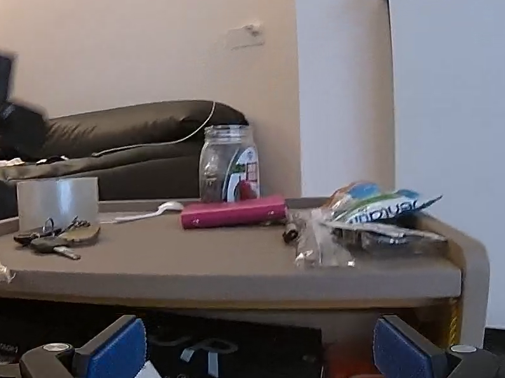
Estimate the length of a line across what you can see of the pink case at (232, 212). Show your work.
Real size: about 10.5 cm
Edges: (180, 218), (285, 207)
Apparent size = sqrt((285 - 180)^2 + (218 - 207)^2) = 106 px
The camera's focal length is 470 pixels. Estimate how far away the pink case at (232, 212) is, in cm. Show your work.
Distance from the camera = focal length * real size / apparent size = 470 * 10.5 / 106 = 46.6 cm
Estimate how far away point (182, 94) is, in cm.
201.9
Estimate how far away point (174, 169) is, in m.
1.329
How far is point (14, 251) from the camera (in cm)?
36.2
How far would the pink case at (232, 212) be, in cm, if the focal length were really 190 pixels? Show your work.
Distance from the camera = focal length * real size / apparent size = 190 * 10.5 / 106 = 18.8 cm
